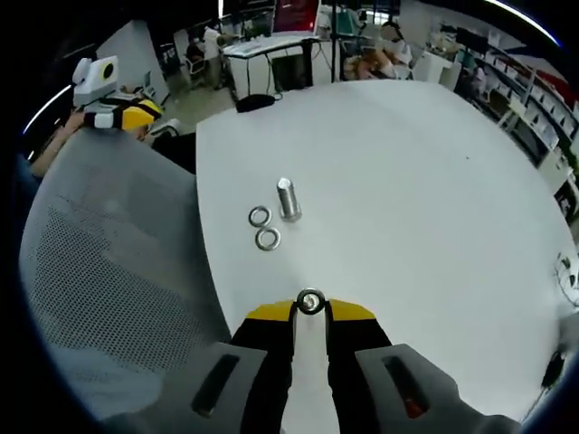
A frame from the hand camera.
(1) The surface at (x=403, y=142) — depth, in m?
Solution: 0.360 metres
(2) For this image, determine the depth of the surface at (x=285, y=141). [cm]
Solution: 37.3 centimetres
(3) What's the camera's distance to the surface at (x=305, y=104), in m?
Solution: 0.464 metres
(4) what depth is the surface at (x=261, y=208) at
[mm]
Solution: 287 millimetres
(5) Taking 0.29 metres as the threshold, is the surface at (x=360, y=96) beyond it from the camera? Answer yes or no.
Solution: Yes
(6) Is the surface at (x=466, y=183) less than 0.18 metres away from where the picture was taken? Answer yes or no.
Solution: No
